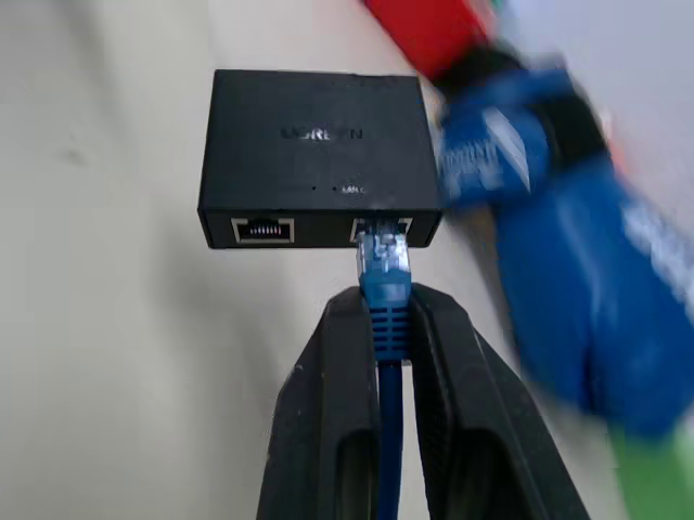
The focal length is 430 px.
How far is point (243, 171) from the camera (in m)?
0.100
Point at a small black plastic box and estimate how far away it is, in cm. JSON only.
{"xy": [315, 154], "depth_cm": 10.6}
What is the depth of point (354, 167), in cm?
10.5
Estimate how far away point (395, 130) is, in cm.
11.0
